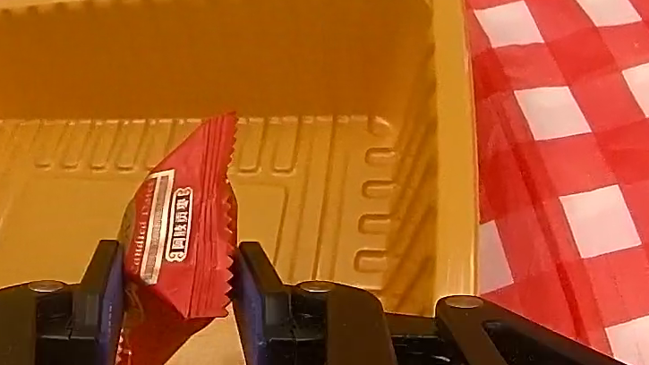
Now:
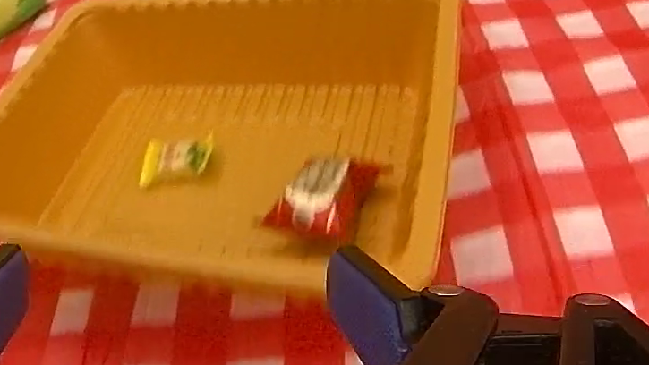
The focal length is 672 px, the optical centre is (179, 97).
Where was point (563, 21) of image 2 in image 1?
[584, 0]
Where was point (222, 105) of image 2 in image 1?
[117, 144]
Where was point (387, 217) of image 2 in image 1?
hidden
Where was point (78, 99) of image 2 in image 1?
out of view
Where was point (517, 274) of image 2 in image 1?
out of view
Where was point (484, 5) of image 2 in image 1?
out of view
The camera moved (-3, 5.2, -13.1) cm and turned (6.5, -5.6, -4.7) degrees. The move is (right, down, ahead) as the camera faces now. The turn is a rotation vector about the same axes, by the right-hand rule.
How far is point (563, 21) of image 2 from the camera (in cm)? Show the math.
Same point in image 1: (584, 0)
Lens distortion: too large to triangulate
Depth ≈ 39.8 cm
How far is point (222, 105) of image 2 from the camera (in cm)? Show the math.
Same point in image 1: (117, 144)
Lens distortion: small
Without the rotation = (117, 144) rotated by (-6.5, 5.6, 4.7) degrees = (176, 219)
Disparity in y = 219 − 105 = 114 px
Pixels from centre = 219 − 97 = 122 px
Depth = (focal length × move down − pixels from centre × move ahead) ÷ disparity = (672 × 5.2 − 122 × (-13.1)) ÷ 114 = (3494.4 − (-1598.2)) ÷ 114 = 5092.6 ÷ 114 = 44.7 cm
